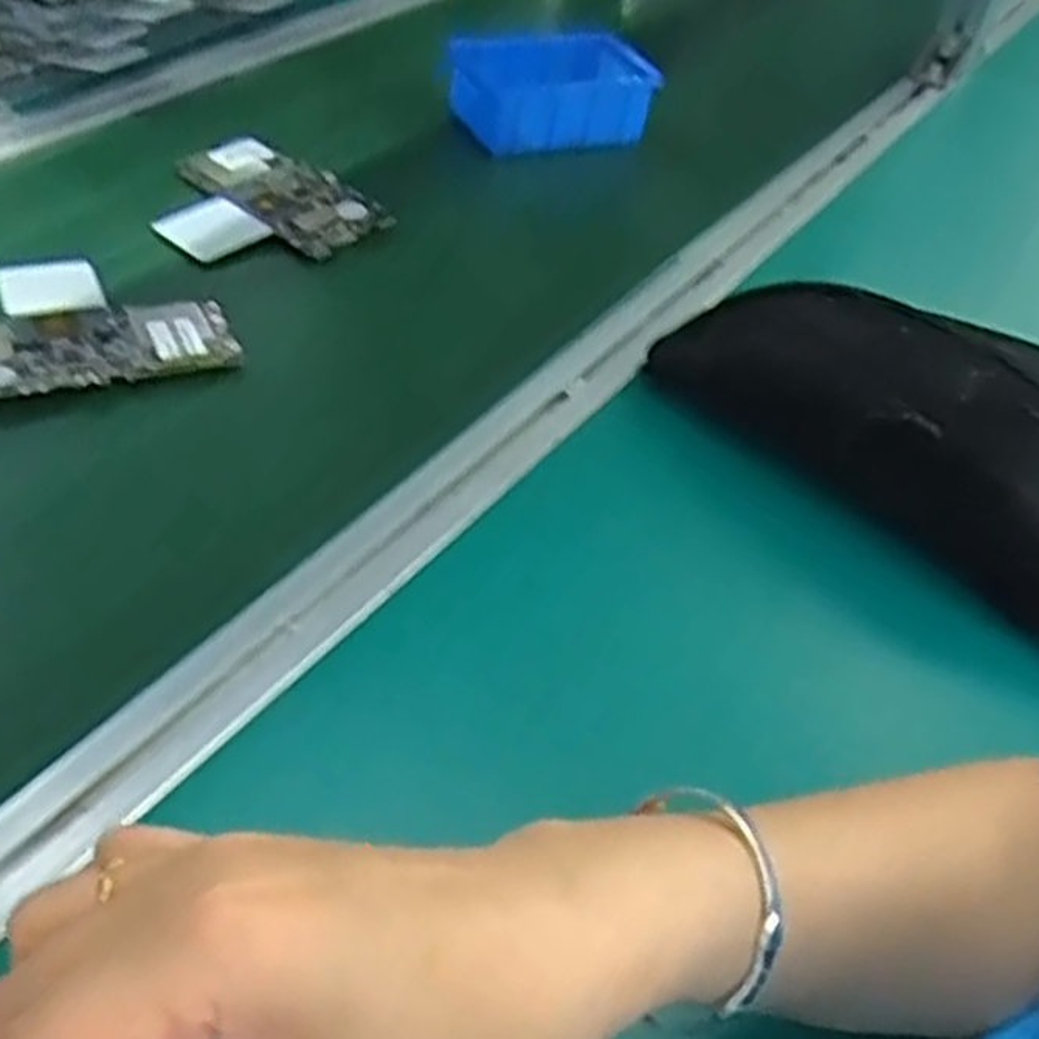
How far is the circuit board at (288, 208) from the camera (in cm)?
77.6
